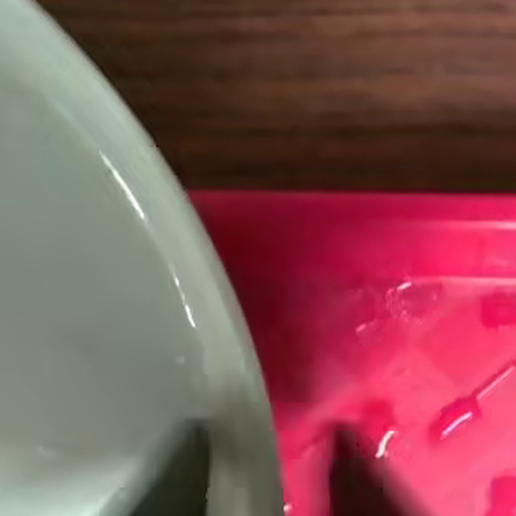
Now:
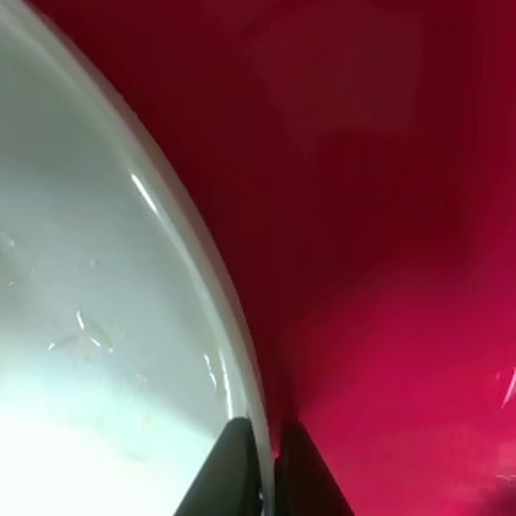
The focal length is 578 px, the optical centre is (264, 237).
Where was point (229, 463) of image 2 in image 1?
on the gripper
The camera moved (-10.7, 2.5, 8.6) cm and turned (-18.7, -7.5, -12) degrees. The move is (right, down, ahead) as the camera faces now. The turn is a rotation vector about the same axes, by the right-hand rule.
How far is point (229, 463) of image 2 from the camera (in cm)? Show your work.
Match in image 1: it moves with the camera, so can't triangulate
Depth: about 7.5 cm
